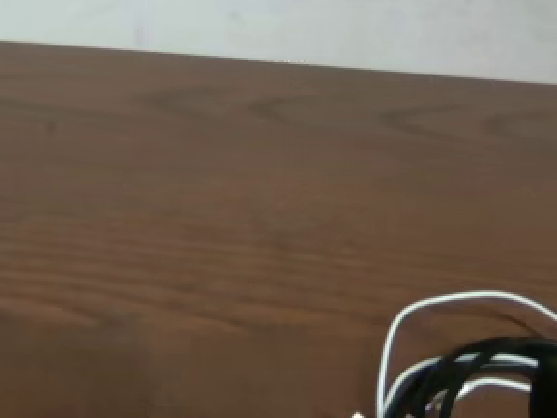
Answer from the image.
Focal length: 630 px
(1) Could you figure out which of pixel (436, 128) and pixel (347, 341) is farther away?
Solution: Pixel (436, 128) is more distant.
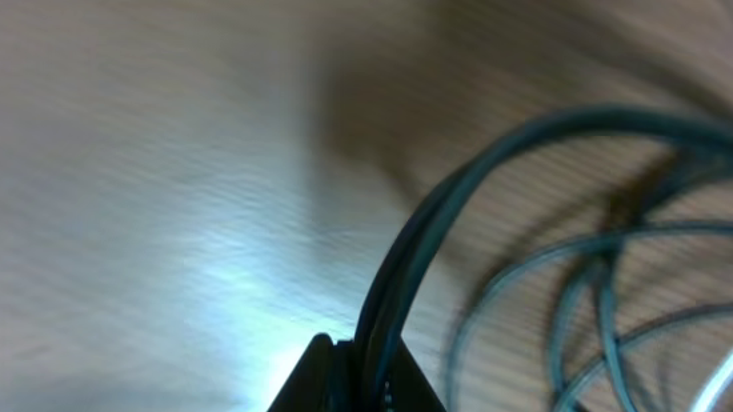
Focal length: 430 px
(2) Could you figure out which of pixel (440, 24) and pixel (139, 406) is farther away?
Solution: Pixel (139, 406) is more distant.
